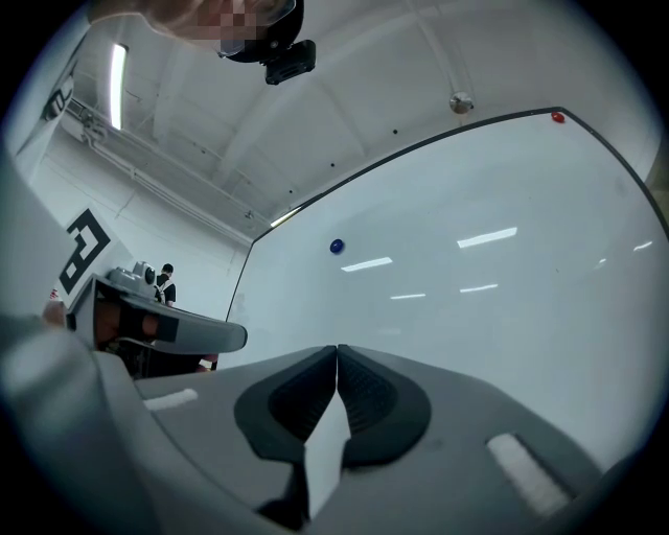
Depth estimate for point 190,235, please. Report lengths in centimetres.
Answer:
227.9
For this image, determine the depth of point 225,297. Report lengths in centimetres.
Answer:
261.4
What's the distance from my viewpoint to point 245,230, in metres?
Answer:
2.928
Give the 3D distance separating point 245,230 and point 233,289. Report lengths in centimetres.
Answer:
121.5
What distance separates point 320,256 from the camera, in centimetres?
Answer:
32.7
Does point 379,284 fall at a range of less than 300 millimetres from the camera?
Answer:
Yes
